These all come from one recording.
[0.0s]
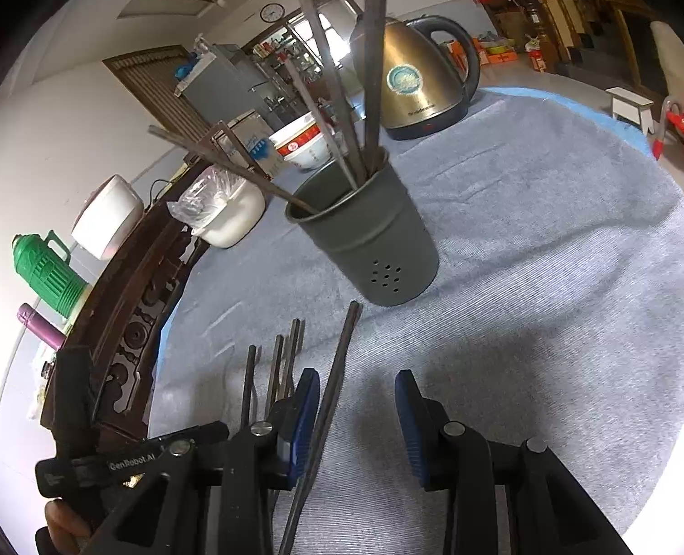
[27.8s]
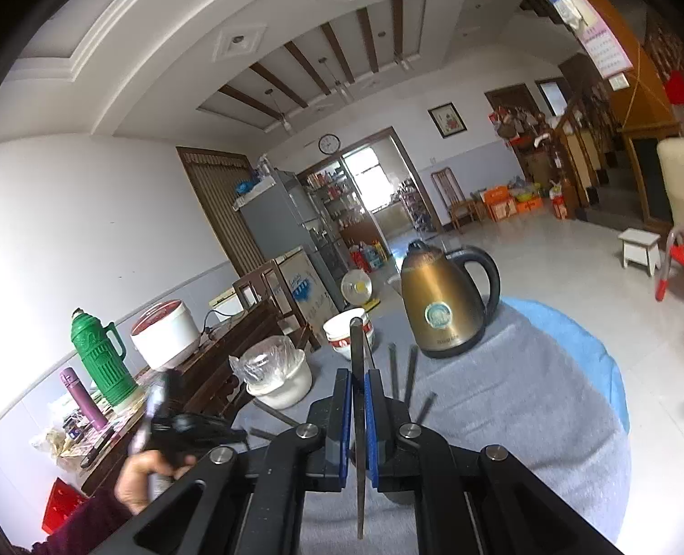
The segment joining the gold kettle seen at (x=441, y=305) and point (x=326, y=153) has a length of 455 cm.
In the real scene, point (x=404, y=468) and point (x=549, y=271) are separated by 222 cm, point to point.
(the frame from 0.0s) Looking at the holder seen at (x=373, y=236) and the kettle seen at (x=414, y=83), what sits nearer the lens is the holder.
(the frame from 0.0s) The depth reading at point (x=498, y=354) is 14 cm.
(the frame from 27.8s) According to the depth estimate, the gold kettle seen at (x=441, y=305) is 50 cm from the camera.
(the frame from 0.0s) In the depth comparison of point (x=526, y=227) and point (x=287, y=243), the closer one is point (x=526, y=227).
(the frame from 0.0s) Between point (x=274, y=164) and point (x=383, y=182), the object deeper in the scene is point (x=274, y=164).
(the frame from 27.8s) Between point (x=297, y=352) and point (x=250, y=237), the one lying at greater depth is point (x=250, y=237).
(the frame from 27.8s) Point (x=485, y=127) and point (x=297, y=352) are 492 cm apart.
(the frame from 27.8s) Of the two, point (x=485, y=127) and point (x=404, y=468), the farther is point (x=485, y=127).
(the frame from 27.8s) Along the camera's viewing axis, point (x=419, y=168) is 429 cm out.
